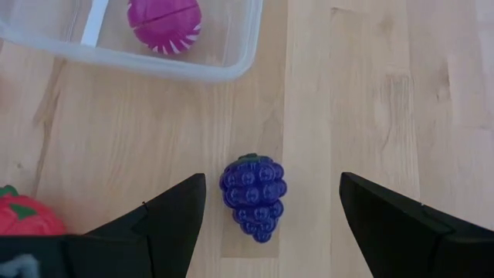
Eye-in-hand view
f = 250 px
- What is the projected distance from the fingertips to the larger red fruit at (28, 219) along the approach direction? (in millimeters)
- approximately 25 mm
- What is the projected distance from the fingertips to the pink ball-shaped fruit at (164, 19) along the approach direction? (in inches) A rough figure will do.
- approximately 4 in
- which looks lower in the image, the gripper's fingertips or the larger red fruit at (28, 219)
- the larger red fruit at (28, 219)
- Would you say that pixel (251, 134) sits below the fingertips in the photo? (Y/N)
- N
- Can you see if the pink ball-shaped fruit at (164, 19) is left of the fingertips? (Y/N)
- Y
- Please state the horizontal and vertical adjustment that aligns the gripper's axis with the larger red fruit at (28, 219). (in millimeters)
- left 142 mm, then down 40 mm
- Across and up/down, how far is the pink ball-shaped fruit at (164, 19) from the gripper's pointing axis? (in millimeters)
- left 71 mm, then up 74 mm
